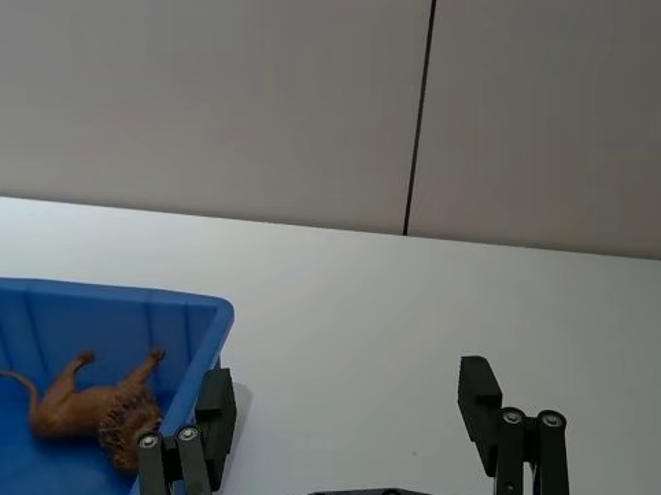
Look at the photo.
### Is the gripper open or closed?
The gripper is open, with a wide gap between its two fingers.

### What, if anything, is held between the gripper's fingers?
Nothing is held between the gripper's fingers.

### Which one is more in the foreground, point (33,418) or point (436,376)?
Point (33,418)

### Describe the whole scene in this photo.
A black two-fingered gripper reaches in from the bottom edge over a white surface. On the left is a blue plastic bin with a brown toy lion lying on its side in it. Behind the surface is a plain greyish-beige backdrop with a thin dark line running down it.

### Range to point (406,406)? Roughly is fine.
Approx. 0.36 m

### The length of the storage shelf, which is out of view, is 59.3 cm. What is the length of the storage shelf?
The storage shelf is 59.3 cm long.

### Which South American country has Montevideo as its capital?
Uruguay

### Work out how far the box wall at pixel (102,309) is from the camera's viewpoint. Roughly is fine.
Approx. 0.32 m

